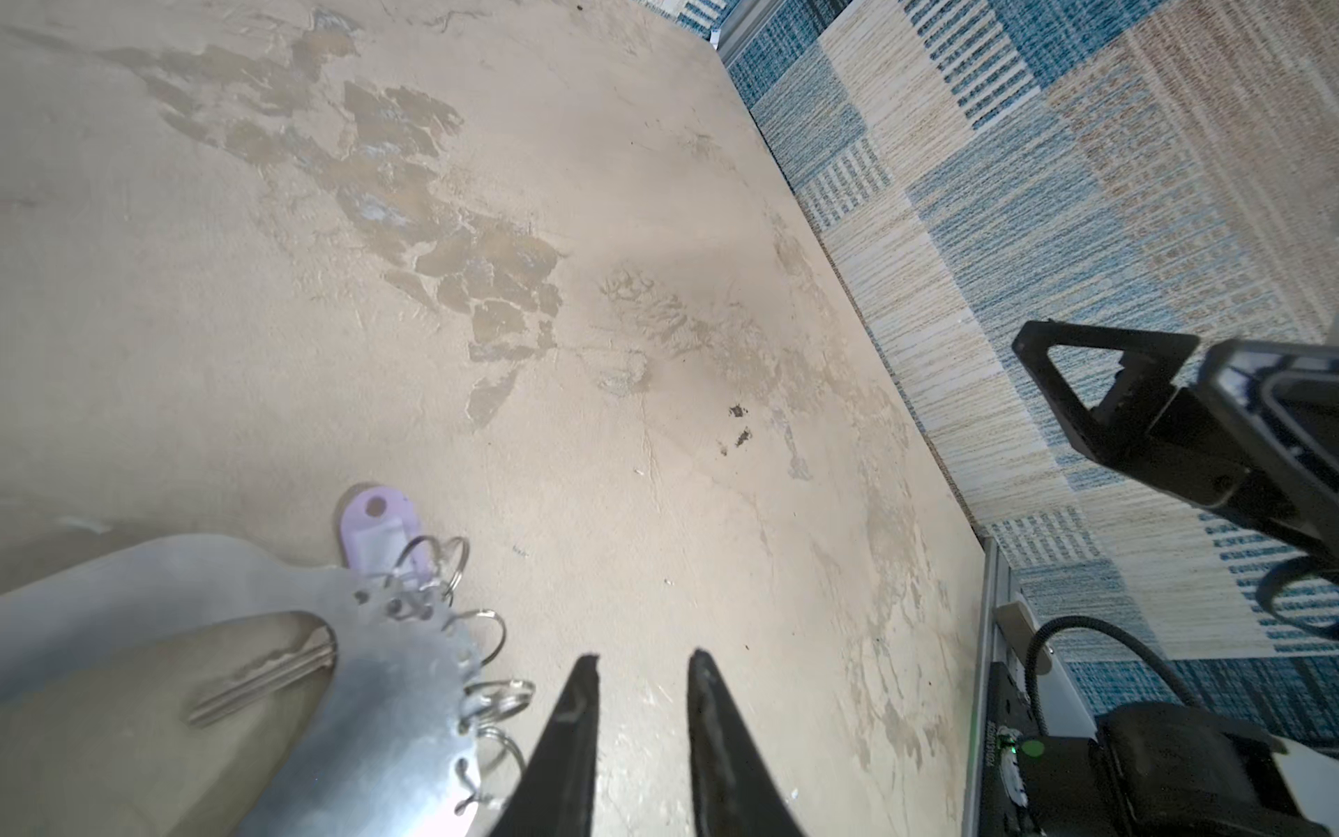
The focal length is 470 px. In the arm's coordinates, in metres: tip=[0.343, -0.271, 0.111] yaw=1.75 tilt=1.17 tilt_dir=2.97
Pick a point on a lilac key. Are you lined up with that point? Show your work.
Lilac key: at (374, 528)
Where the gripper would land if lowered straight down: (471, 694)
Error right in the image ~ -0.043 m
Error up in the image ~ 0.042 m
Image right, in the arm's axes = (cos(yaw), sin(yaw)) = (cos(1.75), sin(1.75)) = (-0.178, 0.984)
Image up, in the arm's axes = (-sin(yaw), cos(yaw)) = (-0.984, -0.178)
Move = error right * image right + error up * image up = -0.043 * (-0.178, 0.984) + 0.042 * (-0.984, -0.178) = (-0.034, -0.050) m
New position = tip + move = (0.343, -0.271) + (-0.034, -0.050) = (0.309, -0.321) m
Distance to move = sqrt((-0.034)**2 + (-0.050)**2) = 0.060 m
Lined up (within 0.02 m)? 0.060 >= 0.02, so no
